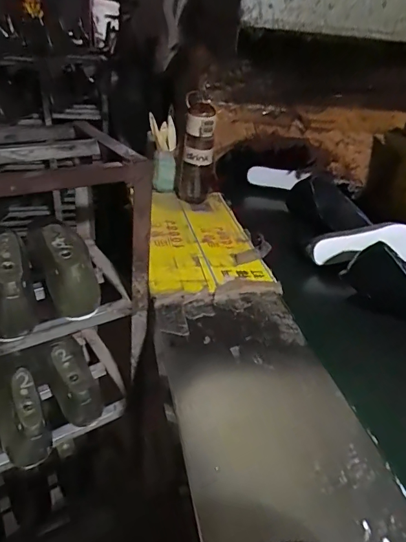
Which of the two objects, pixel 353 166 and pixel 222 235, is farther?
pixel 353 166

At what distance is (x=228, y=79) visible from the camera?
3.048 ft

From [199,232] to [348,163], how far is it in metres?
0.484

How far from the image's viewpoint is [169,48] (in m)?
0.912

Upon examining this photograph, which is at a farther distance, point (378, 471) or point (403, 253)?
point (403, 253)

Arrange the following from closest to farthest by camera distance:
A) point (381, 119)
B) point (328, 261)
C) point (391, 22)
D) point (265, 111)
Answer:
point (391, 22) → point (328, 261) → point (265, 111) → point (381, 119)

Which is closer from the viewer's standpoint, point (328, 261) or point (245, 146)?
point (328, 261)

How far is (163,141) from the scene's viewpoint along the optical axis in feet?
3.239

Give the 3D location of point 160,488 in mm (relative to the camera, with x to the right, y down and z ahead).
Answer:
(-111, 561, 1049)

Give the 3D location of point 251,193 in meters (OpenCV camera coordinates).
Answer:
(0.150, -0.240, 1.265)

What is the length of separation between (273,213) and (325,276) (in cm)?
43.5

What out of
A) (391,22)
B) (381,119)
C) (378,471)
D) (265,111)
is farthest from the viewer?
(381,119)

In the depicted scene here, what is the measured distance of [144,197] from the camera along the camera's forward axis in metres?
0.540

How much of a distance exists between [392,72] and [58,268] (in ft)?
2.843

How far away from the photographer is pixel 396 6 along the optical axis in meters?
0.656

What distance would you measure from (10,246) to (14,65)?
1709mm

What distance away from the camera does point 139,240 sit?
0.571 m

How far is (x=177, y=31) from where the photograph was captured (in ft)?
2.874

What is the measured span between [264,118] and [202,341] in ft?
2.130

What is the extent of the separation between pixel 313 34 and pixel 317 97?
0.294 metres

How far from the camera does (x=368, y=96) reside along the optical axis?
3.227 feet

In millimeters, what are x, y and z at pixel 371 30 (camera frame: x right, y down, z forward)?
(278, -397, 671)

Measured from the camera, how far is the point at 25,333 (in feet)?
1.739
